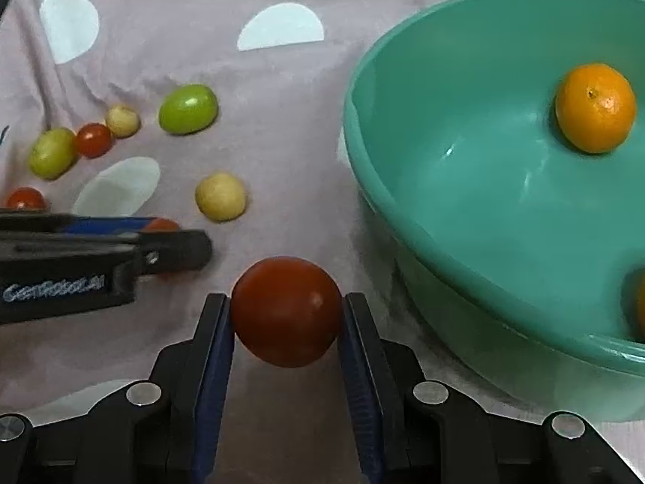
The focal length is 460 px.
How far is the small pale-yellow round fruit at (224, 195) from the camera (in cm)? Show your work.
Actual size: about 2.6 cm
Edges: (198, 208), (243, 186)
Size in pixels = sqrt((243 - 198)^2 + (208 - 186)^2) = 50 px
Depth = focal length * actual size / size in pixels = 460 * 2.6 / 50 = 23.9 cm
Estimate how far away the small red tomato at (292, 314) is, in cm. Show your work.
Actual size: about 2.8 cm
Edges: (241, 277), (331, 343)
Size in pixels = sqrt((331 - 241)^2 + (343 - 277)^2) = 112 px
Depth = focal length * actual size / size in pixels = 460 * 2.8 / 112 = 11.5 cm
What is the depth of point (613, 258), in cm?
16.1
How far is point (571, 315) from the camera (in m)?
0.15
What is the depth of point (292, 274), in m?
0.11
